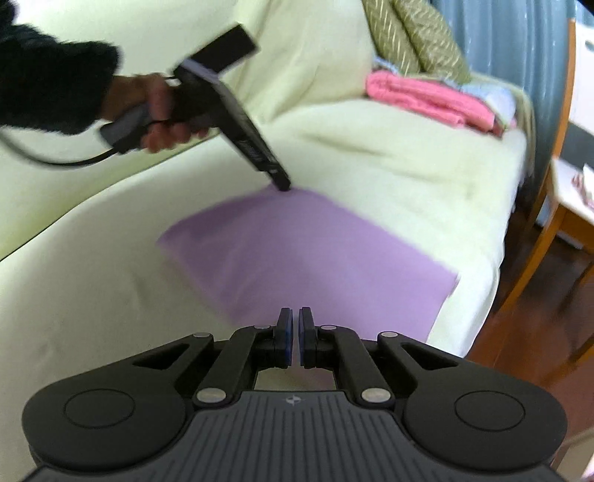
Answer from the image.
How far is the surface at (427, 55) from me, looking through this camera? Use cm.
about 60.3 centimetres

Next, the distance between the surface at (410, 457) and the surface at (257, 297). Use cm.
about 19.6 centimetres

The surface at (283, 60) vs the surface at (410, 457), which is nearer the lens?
the surface at (410, 457)

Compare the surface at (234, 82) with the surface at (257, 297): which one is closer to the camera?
the surface at (257, 297)

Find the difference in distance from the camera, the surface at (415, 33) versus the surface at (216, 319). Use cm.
about 37.3 centimetres

